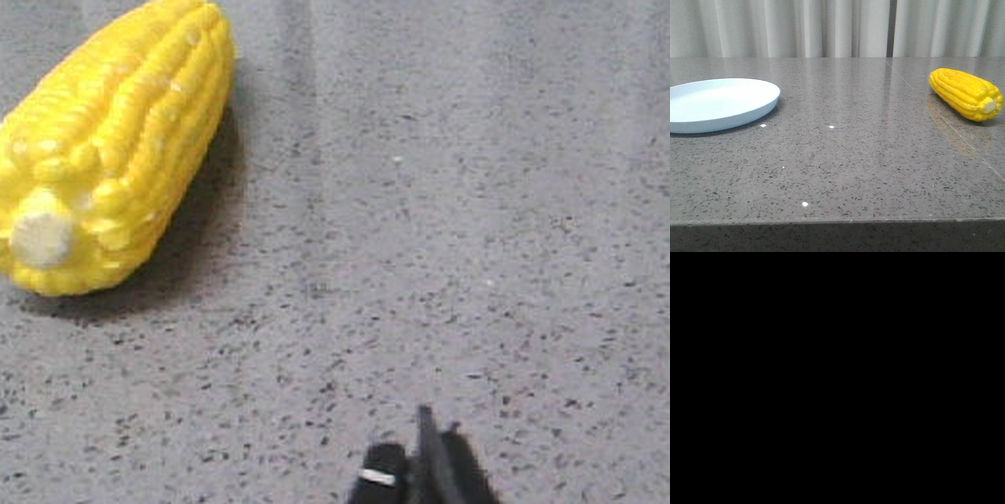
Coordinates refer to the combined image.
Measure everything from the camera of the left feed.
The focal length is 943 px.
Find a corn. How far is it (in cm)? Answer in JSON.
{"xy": [106, 141], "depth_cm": 23.4}
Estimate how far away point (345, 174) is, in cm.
31.4
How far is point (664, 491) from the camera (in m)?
0.195
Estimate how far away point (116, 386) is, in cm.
22.5
